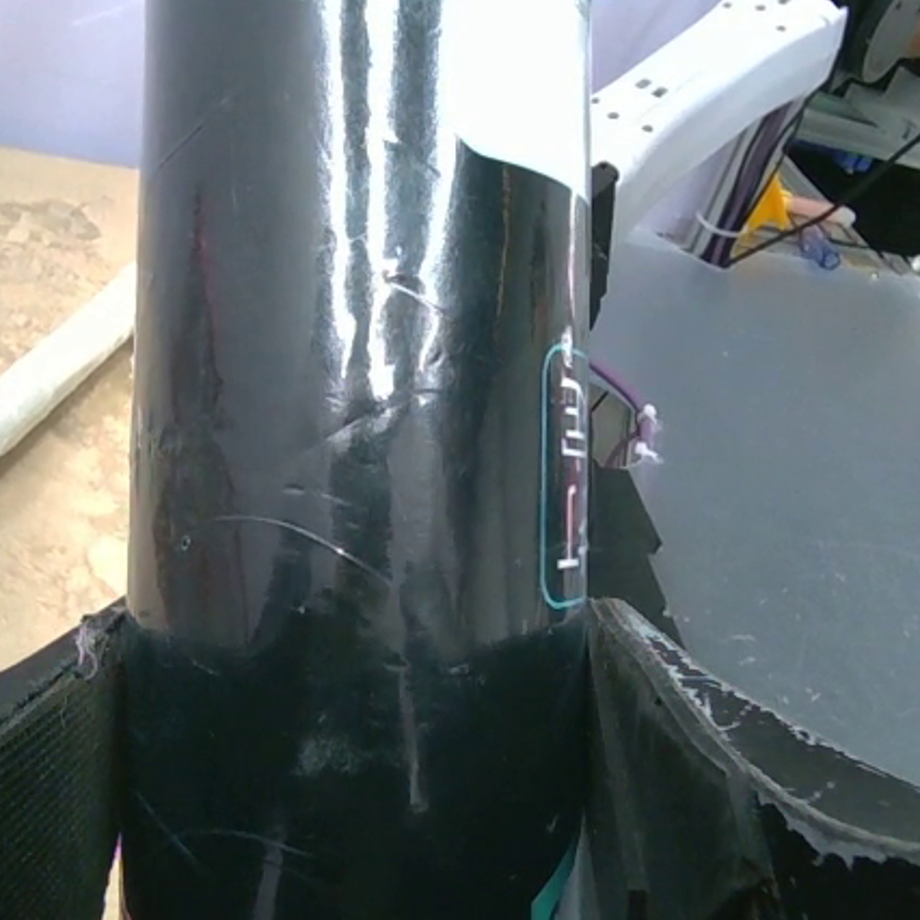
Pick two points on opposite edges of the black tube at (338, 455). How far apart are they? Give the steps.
Real size ≈ 5.8 cm
Edges: (132, 455), (586, 455)
Size in pixels = 586 - 132 = 454 px
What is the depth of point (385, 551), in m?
0.104
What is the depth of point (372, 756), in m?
0.102
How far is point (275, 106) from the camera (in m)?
0.108
